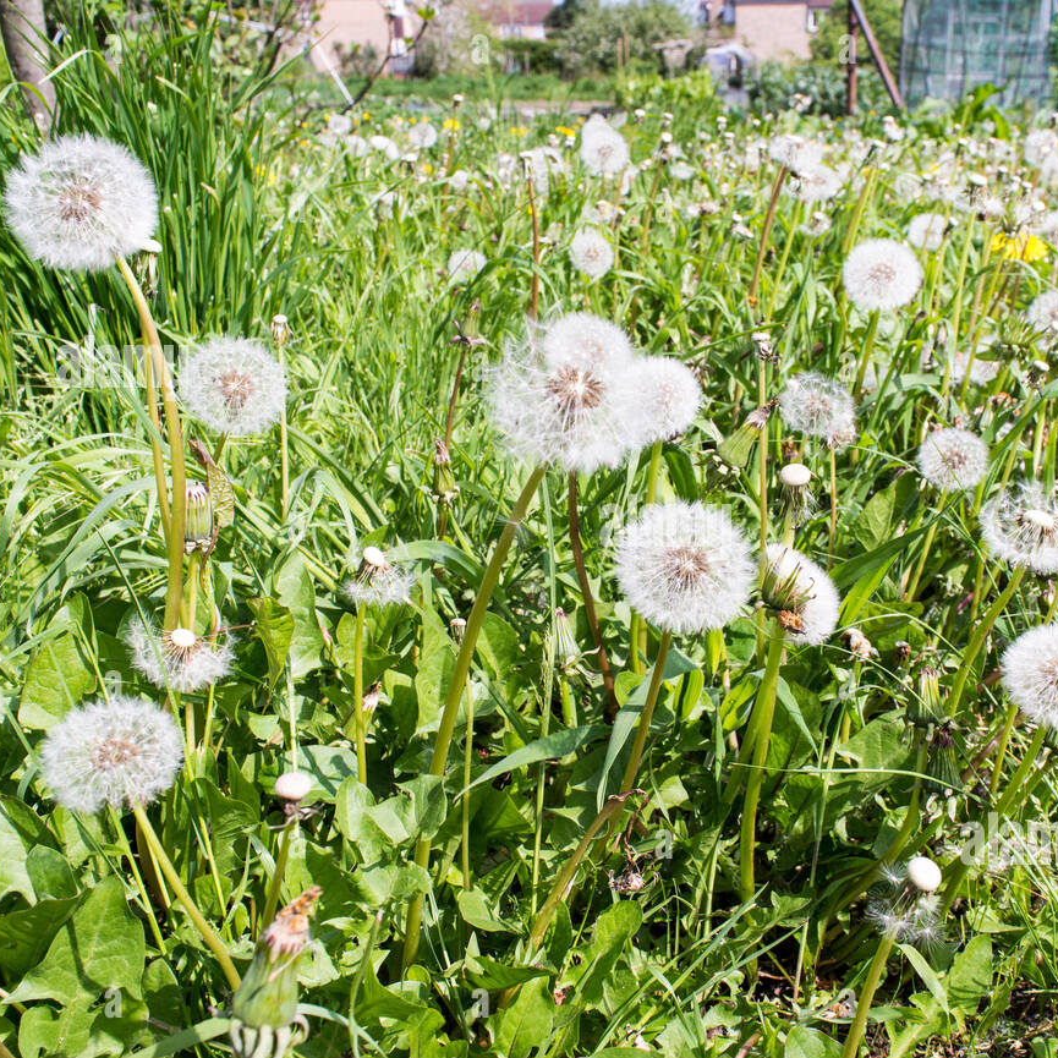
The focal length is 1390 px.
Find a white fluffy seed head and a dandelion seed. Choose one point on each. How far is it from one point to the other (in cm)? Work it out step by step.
White fluffy seed head: pixel (569, 396), depth ≈ 36.2 cm
Dandelion seed: pixel (81, 204), depth ≈ 41.4 cm
Difference across the image ≈ 16.2 cm
Depth difference = 41.4 - 36.2 = 5.2 cm
Straight-line distance = √(difference across the image² + depth difference²) = √(16.2² + 5.2²) = 17.0 cm
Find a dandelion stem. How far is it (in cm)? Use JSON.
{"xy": [459, 686], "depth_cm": 39.0}
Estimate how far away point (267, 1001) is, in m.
0.306
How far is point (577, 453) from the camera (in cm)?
35.7
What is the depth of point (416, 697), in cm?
48.0
